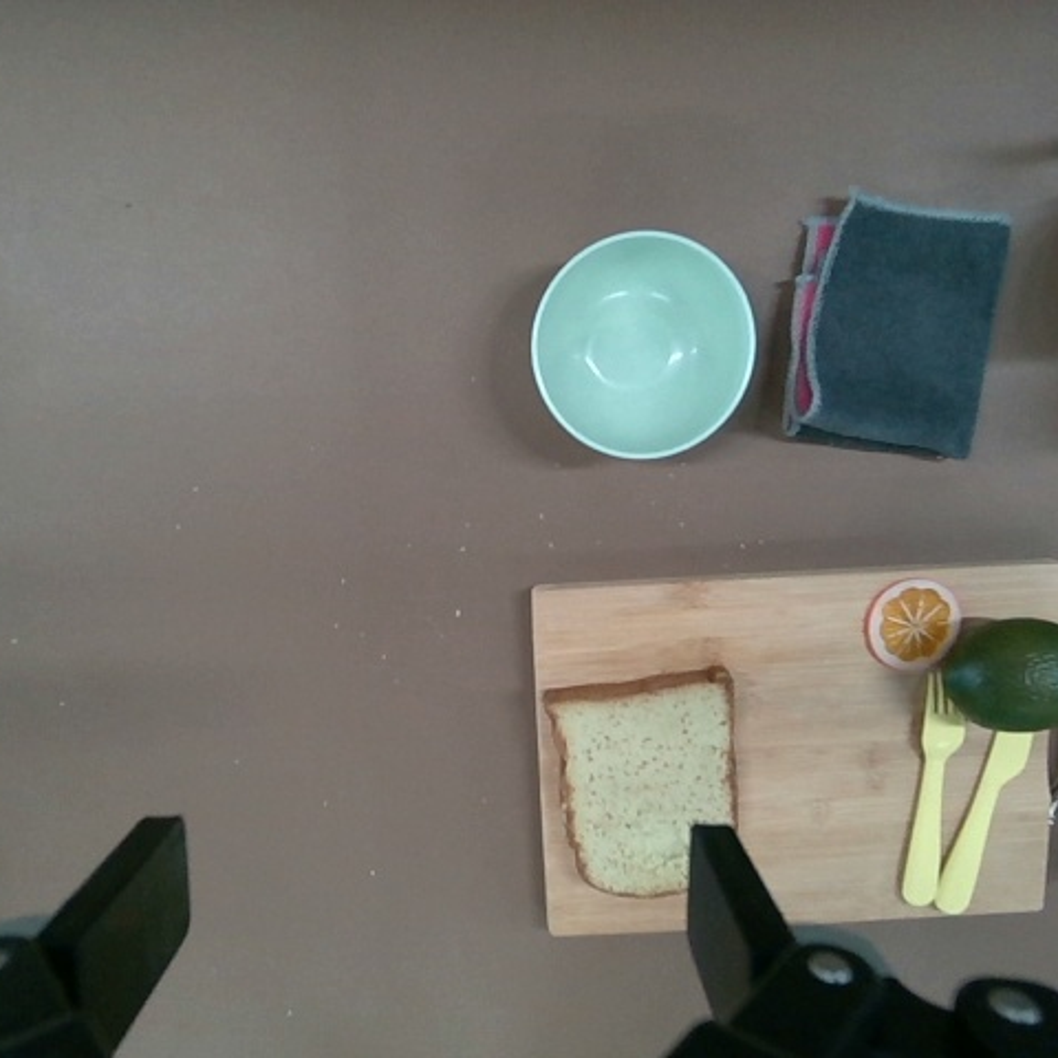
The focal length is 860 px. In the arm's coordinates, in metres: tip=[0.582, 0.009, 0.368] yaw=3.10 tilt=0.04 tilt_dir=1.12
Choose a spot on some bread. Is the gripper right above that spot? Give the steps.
Bread: pixel (646, 787)
Where the gripper would land: (488, 537)
Gap right in the image ≈ 0.098 m
Gap up in the image ≈ -0.156 m
Image right, in the arm's axes = (cos(yaw), sin(yaw)) = (cos(3.10), sin(3.10)) = (-0.999, 0.042)
Image up, in the arm's axes = (-sin(yaw), cos(yaw)) = (-0.042, -0.999)
Move = gap right × image right + gap up × image up = 0.098 × (-0.999, 0.042) + (-0.156) × (-0.042, -0.999) = (-0.091, 0.160) m
Goal = tip + move = (0.582, 0.009) + (-0.091, 0.160) = (0.491, 0.169) m
Length of the move = √((-0.091)² + 0.160²) = 0.184 m
Lined up (within 0.02 m)? 0.184 ≥ 0.02, so no
